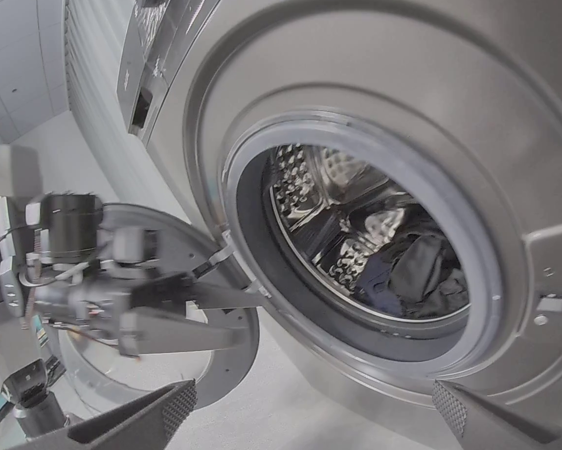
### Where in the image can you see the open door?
[131, 365]

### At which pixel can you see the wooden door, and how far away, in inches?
No wooden door in view

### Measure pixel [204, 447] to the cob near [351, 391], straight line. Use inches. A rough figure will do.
No cob in this image

